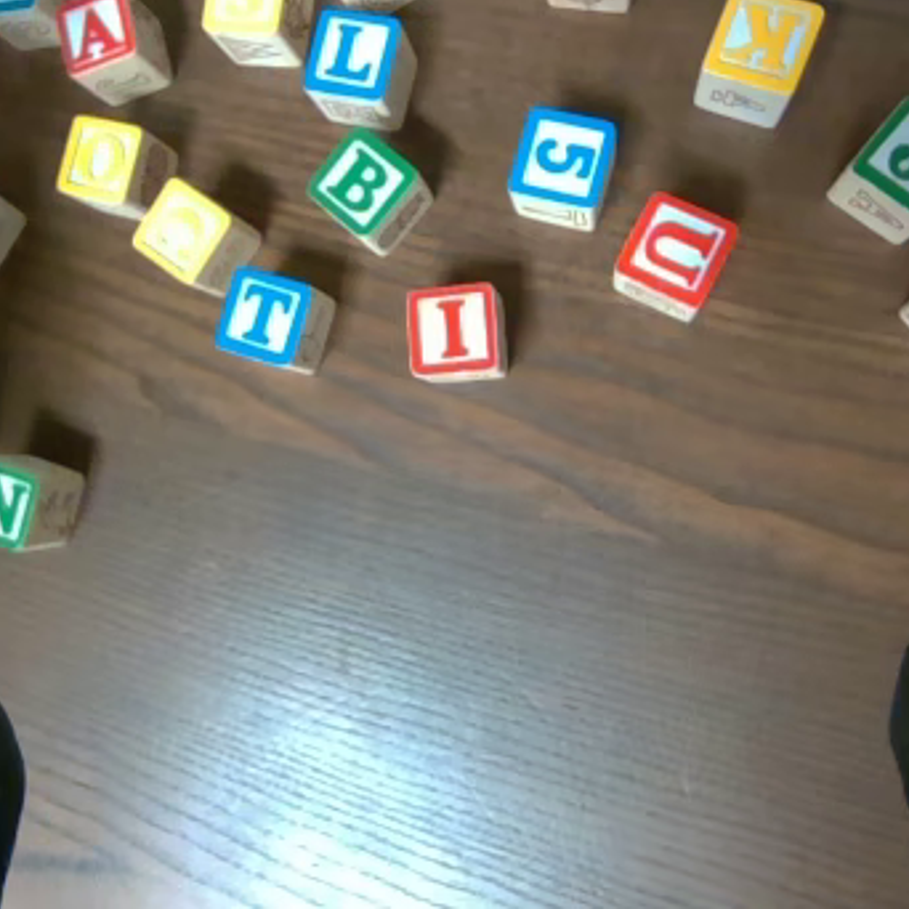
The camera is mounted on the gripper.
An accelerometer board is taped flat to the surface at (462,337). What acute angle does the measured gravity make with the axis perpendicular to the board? 1°.
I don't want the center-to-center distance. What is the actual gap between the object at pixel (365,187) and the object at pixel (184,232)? 3 cm.
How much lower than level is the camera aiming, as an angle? 80°.
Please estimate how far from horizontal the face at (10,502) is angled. 2°.
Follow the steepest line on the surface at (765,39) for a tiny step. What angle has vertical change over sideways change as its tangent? 2°.
